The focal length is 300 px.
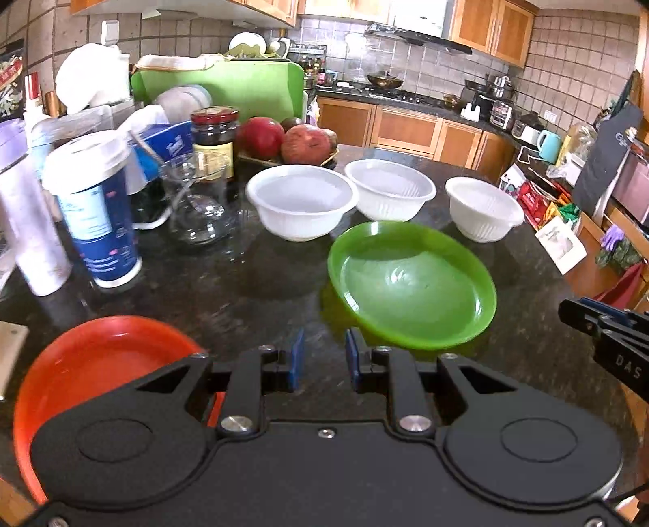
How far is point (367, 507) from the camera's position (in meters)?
0.038

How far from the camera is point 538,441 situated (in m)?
0.045

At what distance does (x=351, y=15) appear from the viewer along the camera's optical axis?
75.78 inches

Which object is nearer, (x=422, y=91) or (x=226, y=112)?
(x=226, y=112)

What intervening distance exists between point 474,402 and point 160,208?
0.380 m

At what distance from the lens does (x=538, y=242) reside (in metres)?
0.447

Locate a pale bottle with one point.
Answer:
[24,227]

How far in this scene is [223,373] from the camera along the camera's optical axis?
8.8cm

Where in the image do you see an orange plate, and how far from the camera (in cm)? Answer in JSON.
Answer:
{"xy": [97, 361], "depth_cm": 19.1}

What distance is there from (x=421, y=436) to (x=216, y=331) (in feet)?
0.747

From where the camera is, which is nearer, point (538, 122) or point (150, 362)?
point (150, 362)

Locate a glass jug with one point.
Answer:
(199,207)

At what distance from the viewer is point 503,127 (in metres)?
2.123

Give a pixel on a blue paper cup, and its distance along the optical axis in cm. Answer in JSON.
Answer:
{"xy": [95, 219], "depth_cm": 20.8}

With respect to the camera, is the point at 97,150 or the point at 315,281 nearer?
the point at 97,150

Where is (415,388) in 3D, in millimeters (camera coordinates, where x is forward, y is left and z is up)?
(74, -24, -33)

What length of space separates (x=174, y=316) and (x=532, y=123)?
8.606 feet

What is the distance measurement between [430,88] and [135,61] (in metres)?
2.728

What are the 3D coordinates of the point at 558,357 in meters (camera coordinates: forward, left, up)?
(0.258, -0.265, -0.107)

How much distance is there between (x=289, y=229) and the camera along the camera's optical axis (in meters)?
0.322

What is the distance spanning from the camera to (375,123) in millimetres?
2356

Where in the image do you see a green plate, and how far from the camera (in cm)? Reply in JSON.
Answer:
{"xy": [414, 284], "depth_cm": 32.3}

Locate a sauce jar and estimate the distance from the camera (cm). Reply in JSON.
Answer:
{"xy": [214, 138], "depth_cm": 34.4}
